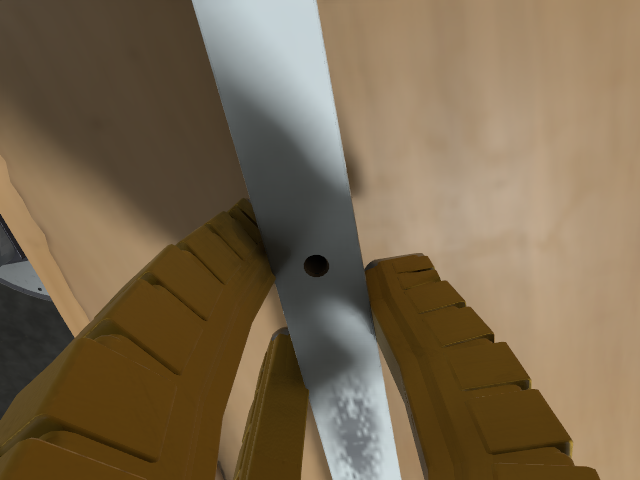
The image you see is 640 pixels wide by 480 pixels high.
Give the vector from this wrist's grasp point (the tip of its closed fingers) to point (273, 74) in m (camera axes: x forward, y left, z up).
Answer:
(-0.050, 0.007, 0.054)

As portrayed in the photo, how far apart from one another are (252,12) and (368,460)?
139 mm

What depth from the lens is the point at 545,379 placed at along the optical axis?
218mm

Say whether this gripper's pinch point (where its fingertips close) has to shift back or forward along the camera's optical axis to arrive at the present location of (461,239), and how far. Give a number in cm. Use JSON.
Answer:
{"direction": "forward", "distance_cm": 4.8}

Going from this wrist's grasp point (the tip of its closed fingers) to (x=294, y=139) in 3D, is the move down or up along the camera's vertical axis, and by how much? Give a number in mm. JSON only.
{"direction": "up", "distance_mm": 42}

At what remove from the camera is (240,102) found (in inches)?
3.42

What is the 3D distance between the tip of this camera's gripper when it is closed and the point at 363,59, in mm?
92

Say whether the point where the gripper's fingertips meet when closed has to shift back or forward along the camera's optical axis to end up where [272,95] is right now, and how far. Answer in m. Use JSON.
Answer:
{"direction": "back", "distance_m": 0.048}

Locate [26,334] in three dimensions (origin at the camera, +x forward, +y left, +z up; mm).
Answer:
(1230, 923, -297)

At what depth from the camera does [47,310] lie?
118.8 cm

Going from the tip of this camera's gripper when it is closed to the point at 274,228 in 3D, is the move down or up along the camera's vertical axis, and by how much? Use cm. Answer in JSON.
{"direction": "up", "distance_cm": 2.2}

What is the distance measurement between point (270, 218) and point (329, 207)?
15 millimetres

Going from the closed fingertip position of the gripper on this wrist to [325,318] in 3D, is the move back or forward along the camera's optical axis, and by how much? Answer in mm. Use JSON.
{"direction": "back", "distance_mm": 23}

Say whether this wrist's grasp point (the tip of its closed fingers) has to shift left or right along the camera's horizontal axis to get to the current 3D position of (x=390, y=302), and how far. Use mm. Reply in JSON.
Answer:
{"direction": "right", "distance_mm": 23}

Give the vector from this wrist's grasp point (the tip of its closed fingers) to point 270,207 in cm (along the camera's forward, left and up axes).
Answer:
(-3.7, 0.9, 2.7)

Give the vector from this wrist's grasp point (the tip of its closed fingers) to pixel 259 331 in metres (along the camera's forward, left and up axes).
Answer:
(0.074, 0.029, -0.030)

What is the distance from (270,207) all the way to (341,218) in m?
0.018

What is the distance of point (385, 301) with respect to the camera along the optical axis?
11.0 centimetres

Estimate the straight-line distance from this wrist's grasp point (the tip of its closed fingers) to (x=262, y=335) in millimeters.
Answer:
86

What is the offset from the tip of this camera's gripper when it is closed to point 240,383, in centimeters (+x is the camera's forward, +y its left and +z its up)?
(9.0, 4.3, -6.4)
